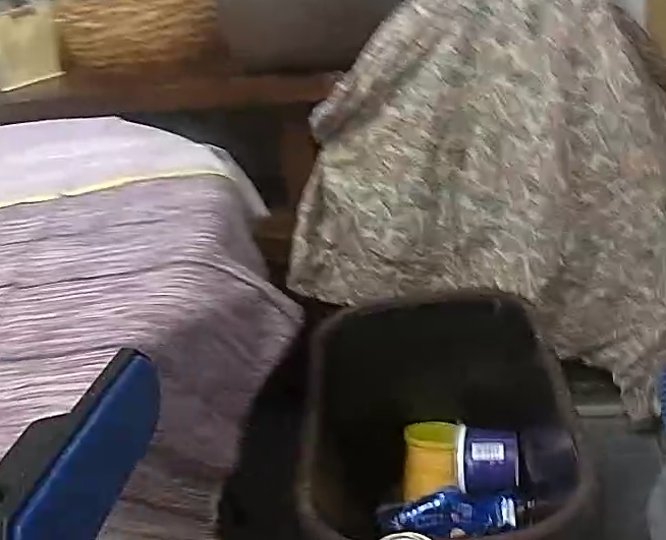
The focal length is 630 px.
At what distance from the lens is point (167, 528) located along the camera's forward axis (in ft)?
1.086

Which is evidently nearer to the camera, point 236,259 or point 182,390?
point 182,390

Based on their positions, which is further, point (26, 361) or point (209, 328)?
point (209, 328)

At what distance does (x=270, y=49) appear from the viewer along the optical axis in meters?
0.808

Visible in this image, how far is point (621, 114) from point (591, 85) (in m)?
0.057

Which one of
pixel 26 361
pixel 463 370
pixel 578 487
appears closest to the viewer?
pixel 26 361

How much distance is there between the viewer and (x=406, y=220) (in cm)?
86.0

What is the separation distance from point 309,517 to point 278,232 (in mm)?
666

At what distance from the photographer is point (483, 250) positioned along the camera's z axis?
872 millimetres

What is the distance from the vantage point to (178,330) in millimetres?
360

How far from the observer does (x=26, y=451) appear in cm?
8.7

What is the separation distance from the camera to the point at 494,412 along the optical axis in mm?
647

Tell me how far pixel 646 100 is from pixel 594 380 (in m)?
0.516

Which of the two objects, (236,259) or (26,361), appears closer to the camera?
(26,361)

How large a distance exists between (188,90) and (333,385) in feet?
1.661

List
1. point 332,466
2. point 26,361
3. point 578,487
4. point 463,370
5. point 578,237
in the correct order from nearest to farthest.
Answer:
point 26,361
point 578,487
point 332,466
point 463,370
point 578,237

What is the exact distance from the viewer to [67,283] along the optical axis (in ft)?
1.304

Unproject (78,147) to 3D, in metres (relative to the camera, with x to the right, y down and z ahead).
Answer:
(-0.283, -0.125, 0.644)

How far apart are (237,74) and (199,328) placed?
0.590m

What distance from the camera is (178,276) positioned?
392mm

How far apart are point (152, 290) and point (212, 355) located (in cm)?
5.4

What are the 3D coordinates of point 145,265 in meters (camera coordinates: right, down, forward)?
(-0.126, 0.000, 0.409)

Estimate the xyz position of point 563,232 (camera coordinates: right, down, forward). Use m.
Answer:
(0.311, -0.047, 0.809)
